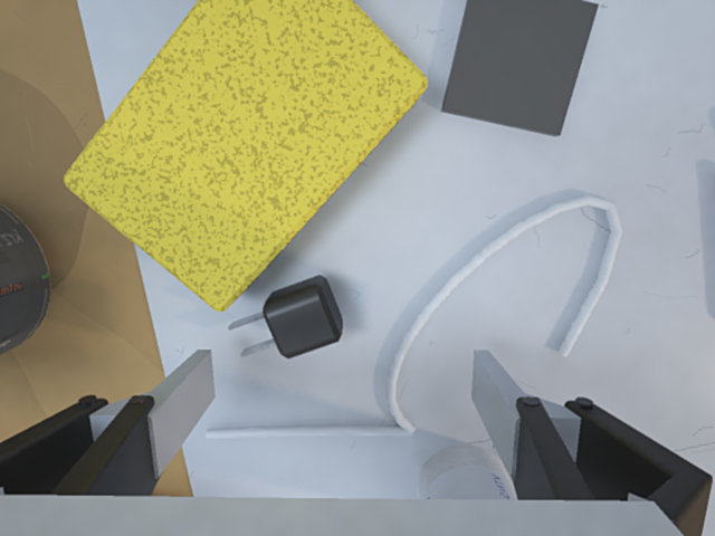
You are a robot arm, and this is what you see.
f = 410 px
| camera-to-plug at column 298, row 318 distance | 15.9 centimeters |
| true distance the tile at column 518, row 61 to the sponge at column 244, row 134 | 10.7 centimeters |
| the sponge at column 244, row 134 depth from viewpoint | 14.2 centimeters |
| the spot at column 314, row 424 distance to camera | 19.6 centimeters |
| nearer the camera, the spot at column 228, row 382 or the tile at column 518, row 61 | The tile at column 518, row 61 |
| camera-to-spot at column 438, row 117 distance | 16.7 centimeters |
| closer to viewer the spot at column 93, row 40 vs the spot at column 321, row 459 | The spot at column 93, row 40 |
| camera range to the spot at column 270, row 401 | 19.4 centimeters |
